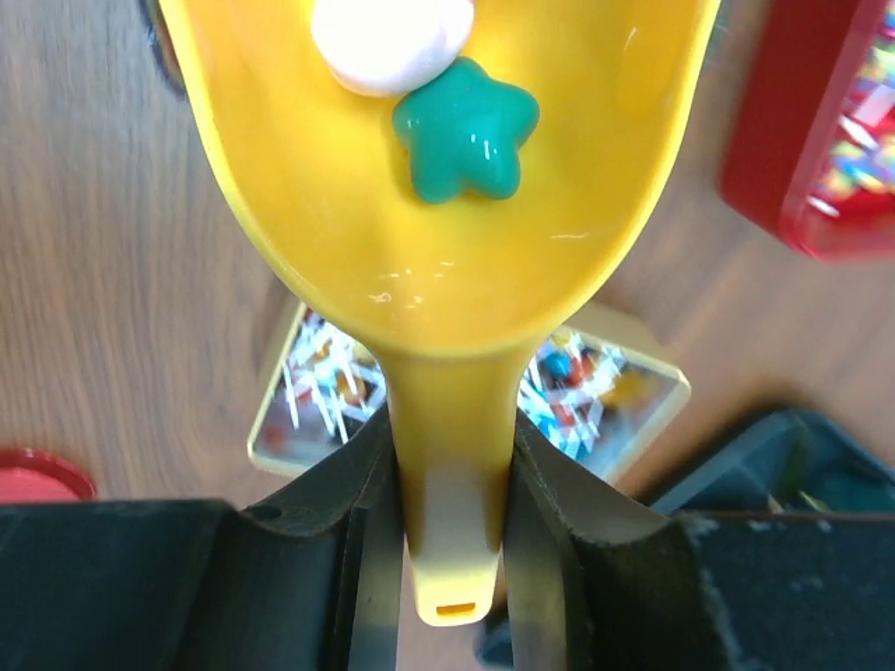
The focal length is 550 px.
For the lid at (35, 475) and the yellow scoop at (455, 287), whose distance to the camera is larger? Looks like the lid.
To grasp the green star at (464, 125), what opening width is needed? Approximately 2.0 cm.
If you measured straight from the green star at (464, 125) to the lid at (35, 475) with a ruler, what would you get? About 32.0 cm.
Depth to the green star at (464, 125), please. About 7.3 cm from the camera.
